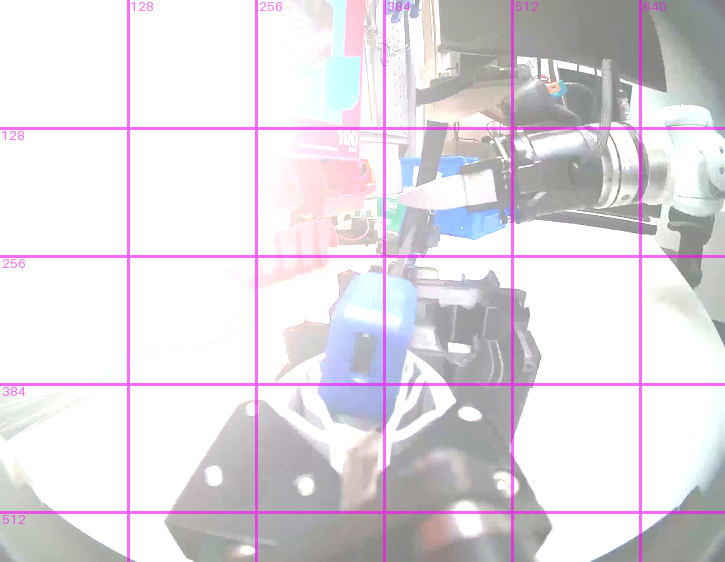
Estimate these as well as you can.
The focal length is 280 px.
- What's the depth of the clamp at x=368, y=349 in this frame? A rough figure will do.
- Approximately 3 inches.
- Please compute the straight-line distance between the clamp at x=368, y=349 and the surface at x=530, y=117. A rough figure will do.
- About 10 inches.
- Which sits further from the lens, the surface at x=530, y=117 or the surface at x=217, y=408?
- The surface at x=530, y=117 is further.
